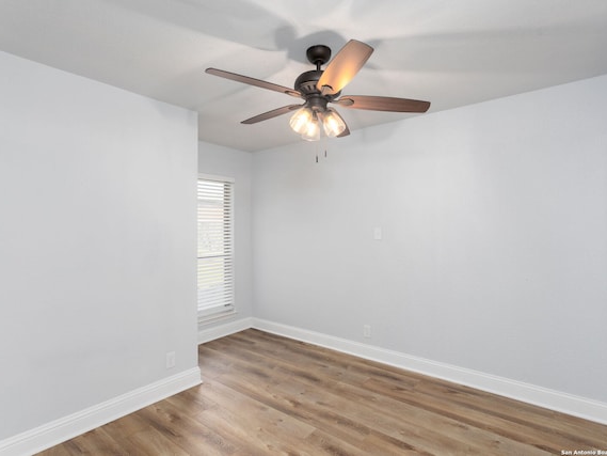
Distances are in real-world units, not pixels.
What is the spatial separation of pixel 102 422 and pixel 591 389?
3515mm

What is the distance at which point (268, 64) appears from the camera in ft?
6.98

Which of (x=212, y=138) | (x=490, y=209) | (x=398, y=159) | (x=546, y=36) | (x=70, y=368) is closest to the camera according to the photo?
(x=546, y=36)

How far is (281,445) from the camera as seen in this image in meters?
2.15

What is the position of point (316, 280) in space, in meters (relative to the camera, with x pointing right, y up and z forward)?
(0.16, -0.62, 3.96)

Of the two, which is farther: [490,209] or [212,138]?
[212,138]

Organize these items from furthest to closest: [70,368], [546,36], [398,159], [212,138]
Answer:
[212,138] > [398,159] > [70,368] > [546,36]

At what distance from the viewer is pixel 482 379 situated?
9.19 feet

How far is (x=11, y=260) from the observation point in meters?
2.08

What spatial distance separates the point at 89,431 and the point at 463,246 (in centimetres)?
320

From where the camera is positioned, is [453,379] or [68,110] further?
[453,379]

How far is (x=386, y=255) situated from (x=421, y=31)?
2.09 metres

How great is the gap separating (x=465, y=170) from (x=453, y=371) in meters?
1.79

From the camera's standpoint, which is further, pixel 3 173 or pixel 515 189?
pixel 515 189

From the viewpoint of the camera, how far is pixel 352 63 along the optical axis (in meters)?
1.49

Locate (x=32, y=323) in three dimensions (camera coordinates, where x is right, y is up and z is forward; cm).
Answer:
(-172, -60, 215)

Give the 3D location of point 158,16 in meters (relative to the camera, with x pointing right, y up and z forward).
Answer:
(-0.73, 1.07, 1.70)

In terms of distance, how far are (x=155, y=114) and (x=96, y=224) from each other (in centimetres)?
101

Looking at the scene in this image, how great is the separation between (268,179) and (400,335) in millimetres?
2506

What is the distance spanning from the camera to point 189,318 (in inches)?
119

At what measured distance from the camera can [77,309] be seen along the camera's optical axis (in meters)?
2.35

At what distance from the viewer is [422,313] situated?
3146mm

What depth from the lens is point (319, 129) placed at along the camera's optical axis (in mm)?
2027
